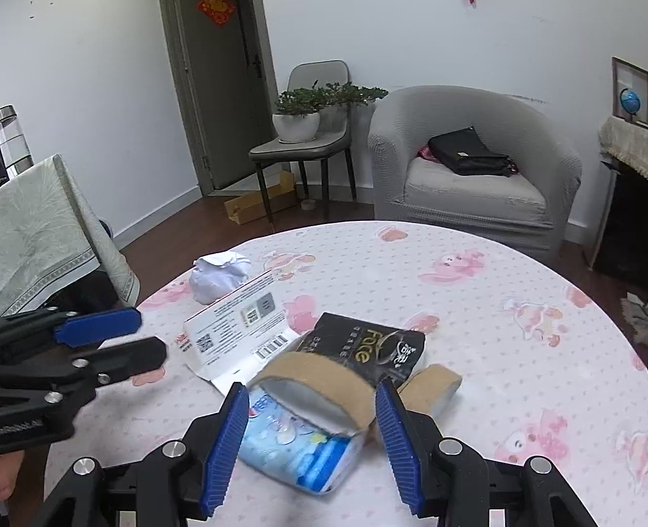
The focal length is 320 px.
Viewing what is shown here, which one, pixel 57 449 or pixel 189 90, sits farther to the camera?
pixel 189 90

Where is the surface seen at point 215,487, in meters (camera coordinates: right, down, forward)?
(-0.026, 0.053, 0.060)

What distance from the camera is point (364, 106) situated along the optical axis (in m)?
1.505

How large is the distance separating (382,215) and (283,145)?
639mm

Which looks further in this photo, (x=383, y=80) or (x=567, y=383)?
(x=383, y=80)

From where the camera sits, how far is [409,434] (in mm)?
79

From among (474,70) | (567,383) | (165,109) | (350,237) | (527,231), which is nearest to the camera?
(567,383)

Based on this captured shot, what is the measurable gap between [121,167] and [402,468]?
223.6cm

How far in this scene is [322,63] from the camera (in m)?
1.427

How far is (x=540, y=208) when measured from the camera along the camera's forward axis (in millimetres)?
840

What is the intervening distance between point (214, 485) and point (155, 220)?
2331 mm

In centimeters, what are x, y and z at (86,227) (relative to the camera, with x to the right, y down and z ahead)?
(-52.6, -9.8, 56.6)

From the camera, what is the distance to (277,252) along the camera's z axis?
34.8 centimetres

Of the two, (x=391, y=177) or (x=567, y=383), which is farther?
(x=391, y=177)

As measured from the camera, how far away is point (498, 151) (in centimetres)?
110.1

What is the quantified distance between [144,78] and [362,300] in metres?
2.313

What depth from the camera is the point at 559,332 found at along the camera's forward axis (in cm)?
20.3

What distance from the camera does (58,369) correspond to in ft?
0.309

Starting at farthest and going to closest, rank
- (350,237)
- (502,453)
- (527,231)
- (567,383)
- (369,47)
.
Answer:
1. (369,47)
2. (527,231)
3. (350,237)
4. (567,383)
5. (502,453)

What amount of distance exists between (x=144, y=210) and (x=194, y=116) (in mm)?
802

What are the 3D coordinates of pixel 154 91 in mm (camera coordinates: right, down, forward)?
(-1159, -1260, 1772)

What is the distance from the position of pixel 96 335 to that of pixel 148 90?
7.490 ft

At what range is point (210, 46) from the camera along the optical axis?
1.985 m
